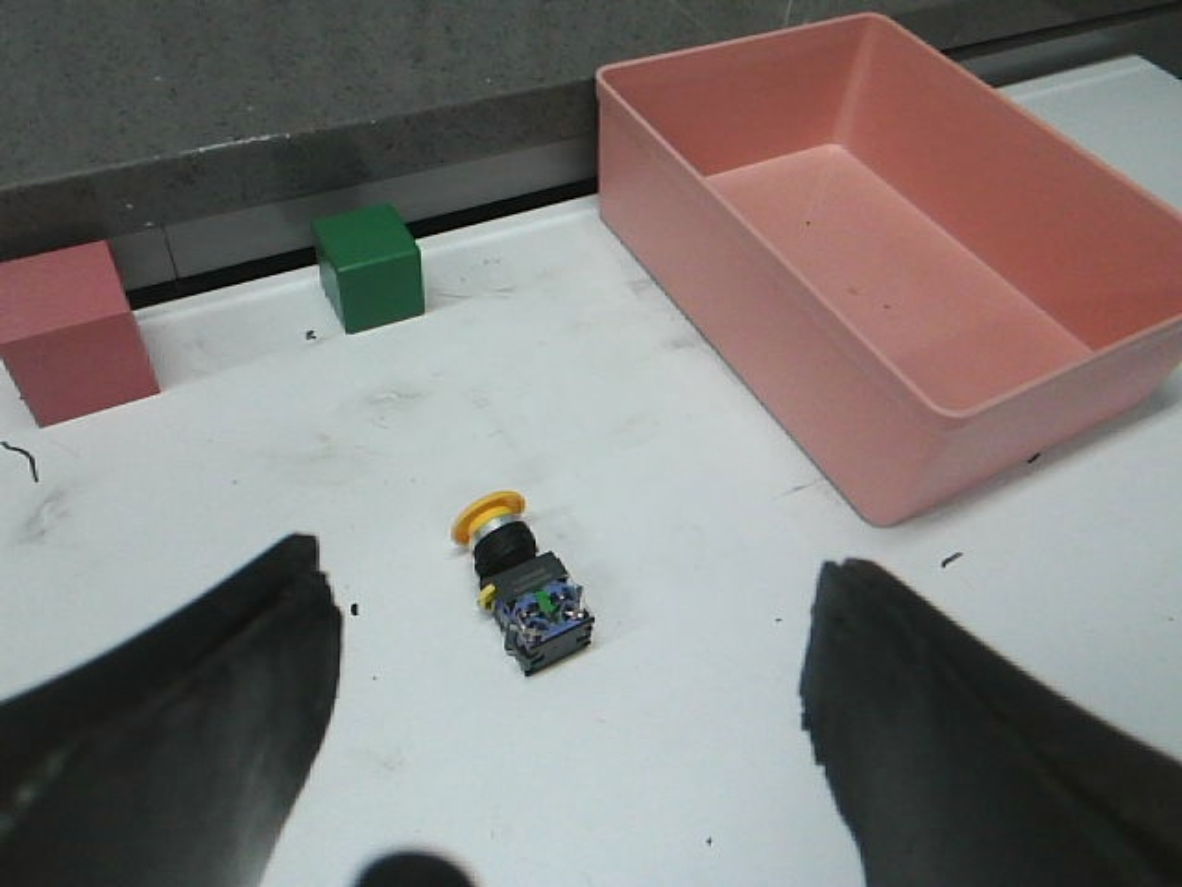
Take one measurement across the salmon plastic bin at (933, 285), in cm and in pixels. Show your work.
Real size ~ 31.7 cm
Edges: (739, 41), (1076, 431)
Size in pixels = sqrt((1076 - 739)**2 + (431 - 41)**2) = 515 px
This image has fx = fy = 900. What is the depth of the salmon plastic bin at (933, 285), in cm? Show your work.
Distance = focal length * real size / size in pixels = 900 * 31.7 / 515 = 55.4 cm
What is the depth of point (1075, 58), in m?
0.835
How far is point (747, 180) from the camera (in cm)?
66.6
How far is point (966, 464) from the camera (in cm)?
44.4
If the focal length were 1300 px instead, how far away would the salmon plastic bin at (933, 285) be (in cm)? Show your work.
Distance = focal length * real size / size in pixels = 1300 * 31.7 / 515 = 80.0 cm
